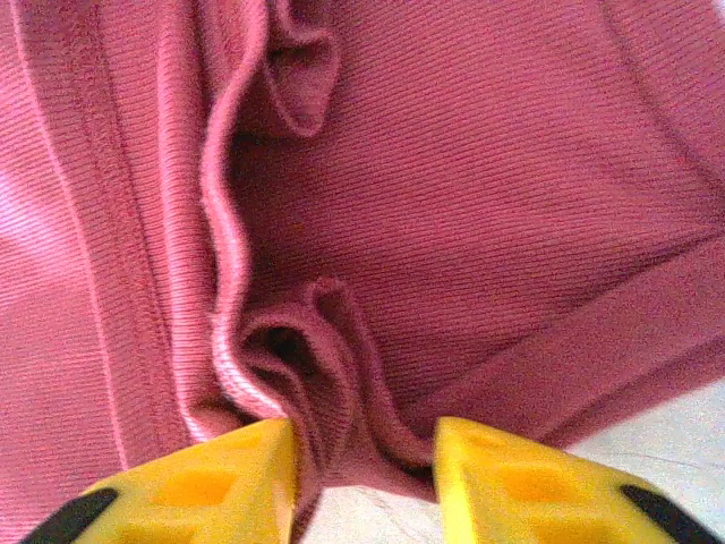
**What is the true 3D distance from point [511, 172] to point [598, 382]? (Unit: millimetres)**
55 millimetres

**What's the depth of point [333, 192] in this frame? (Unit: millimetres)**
120 millimetres

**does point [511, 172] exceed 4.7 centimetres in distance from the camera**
yes

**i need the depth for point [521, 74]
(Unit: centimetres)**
11.1 centimetres

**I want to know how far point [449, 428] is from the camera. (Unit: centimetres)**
8.3 centimetres

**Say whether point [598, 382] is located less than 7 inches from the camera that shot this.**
yes

